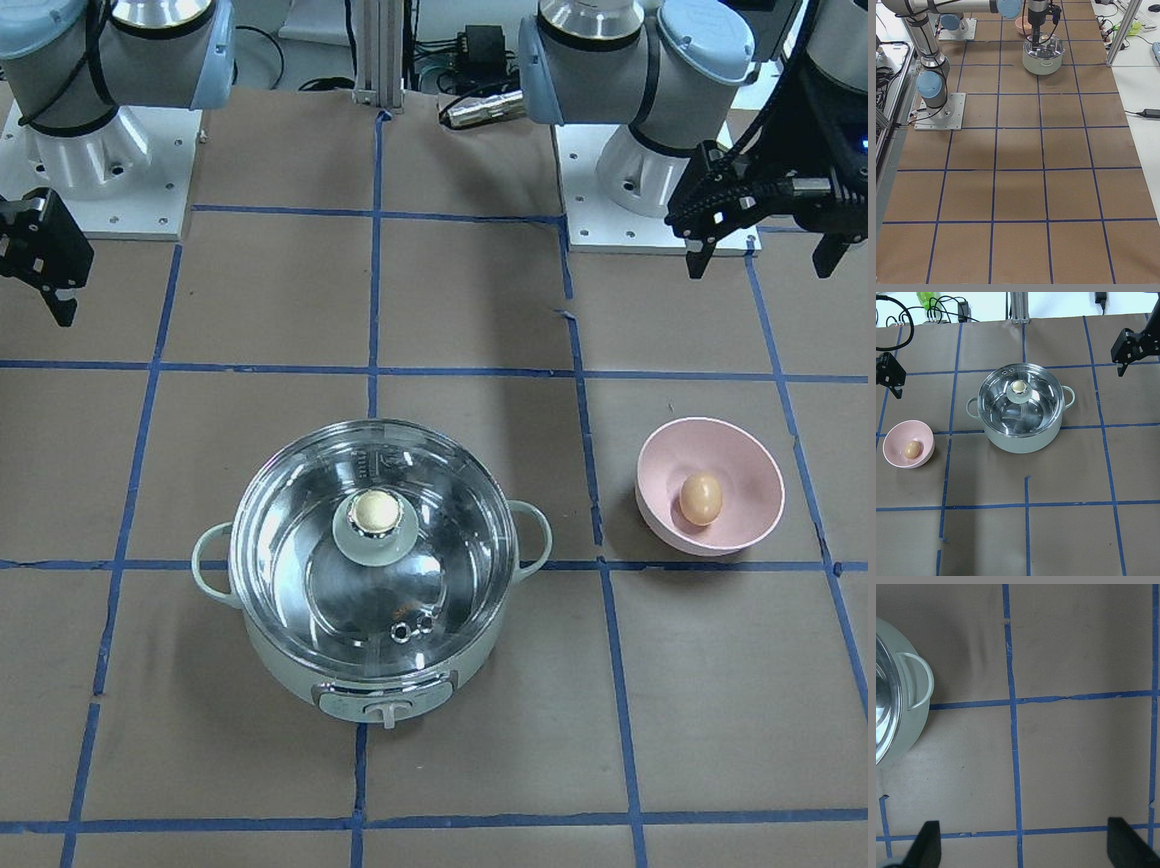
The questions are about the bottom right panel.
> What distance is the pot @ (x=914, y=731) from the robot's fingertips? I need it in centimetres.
Roughly 28.6 centimetres
